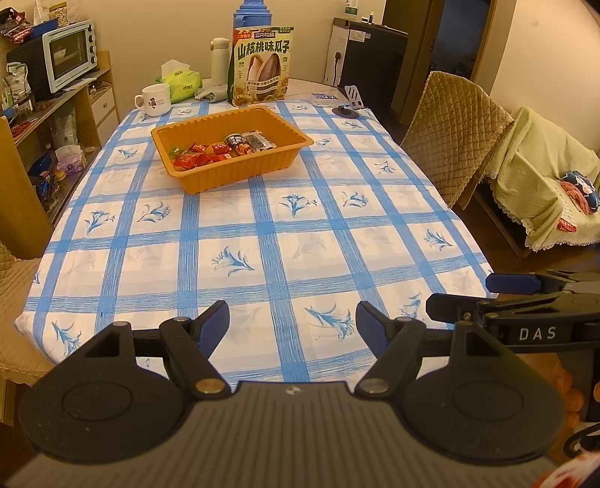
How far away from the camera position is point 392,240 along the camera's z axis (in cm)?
44.6

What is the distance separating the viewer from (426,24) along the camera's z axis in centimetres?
195.5

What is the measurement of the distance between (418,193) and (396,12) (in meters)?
2.805

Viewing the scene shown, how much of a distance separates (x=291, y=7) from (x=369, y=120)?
886 millimetres

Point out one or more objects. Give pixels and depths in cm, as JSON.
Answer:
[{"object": "white mug", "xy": [155, 98], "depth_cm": 64.8}, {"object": "white bottle", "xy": [219, 56], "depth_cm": 81.3}, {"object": "blue thermos", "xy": [250, 13], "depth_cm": 65.0}, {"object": "tissue pack", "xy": [180, 80], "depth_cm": 74.3}, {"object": "blue checked cloth", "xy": [262, 233], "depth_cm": 42.4}, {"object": "phone stand", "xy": [354, 101], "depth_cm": 76.3}]

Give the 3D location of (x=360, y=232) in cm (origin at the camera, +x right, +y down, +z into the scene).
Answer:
(11.2, -0.8, 45.0)

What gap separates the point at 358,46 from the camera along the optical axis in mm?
1010

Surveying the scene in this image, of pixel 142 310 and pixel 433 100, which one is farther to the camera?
pixel 433 100

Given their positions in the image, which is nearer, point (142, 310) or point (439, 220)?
point (142, 310)

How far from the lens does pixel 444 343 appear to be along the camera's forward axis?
8.3 centimetres

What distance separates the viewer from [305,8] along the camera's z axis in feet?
3.535

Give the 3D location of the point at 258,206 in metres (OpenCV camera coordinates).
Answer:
(-0.058, -0.053, 0.464)

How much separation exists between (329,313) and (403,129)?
2.858 m

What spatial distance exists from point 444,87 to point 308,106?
0.598m

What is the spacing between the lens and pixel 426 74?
241.6 centimetres

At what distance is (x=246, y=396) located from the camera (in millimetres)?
56

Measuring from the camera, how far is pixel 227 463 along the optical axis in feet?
0.121

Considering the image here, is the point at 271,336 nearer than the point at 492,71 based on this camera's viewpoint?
Yes
